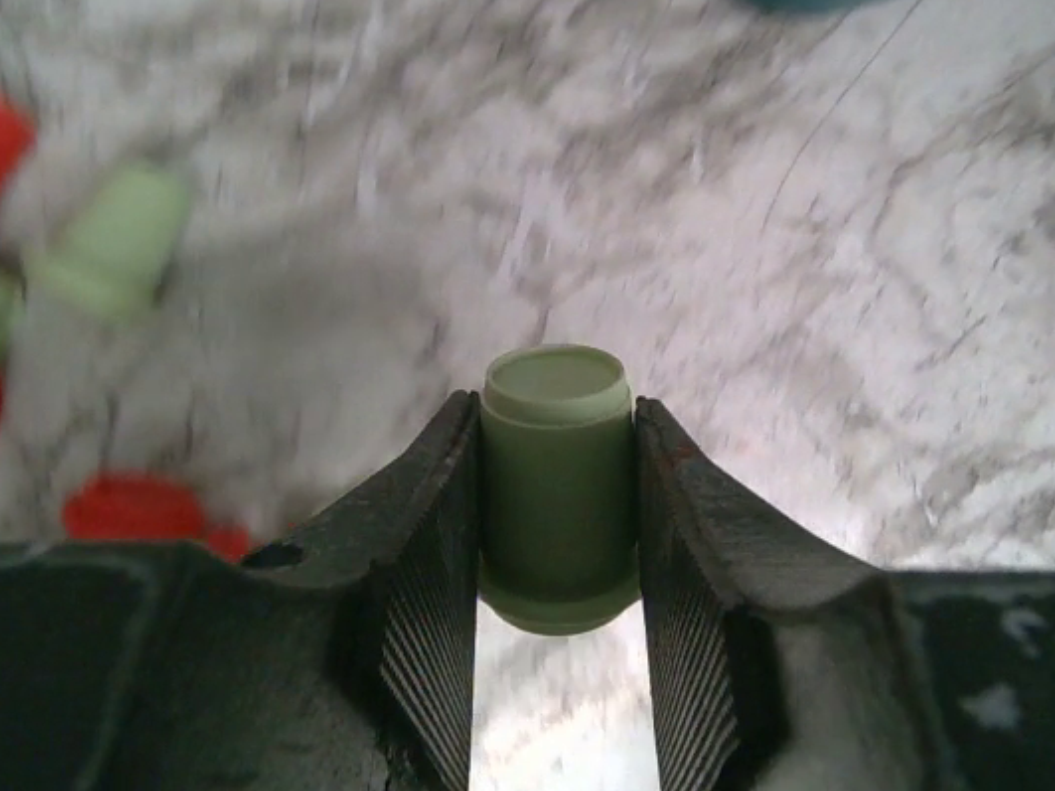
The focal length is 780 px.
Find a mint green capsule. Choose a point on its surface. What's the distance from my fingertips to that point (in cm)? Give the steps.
Where the fingertips would meet: pixel (540, 412), depth ≈ 15.0 cm
Mint green capsule: pixel (559, 525), depth ≈ 12.7 cm
Ahead = object depth − fingertip depth = 12.7 − 15.0 = -2.3 cm
Right of the fingertips ≈ 0.4 cm
Down from the fingertips ≈ 1.6 cm
Total distance = √(ahead² + right² + down²) = √((-2.3)² + 0.4² + 1.6²) = 2.8 cm
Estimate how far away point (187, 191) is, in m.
0.235
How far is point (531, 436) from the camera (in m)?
0.124
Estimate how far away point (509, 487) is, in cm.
12.7
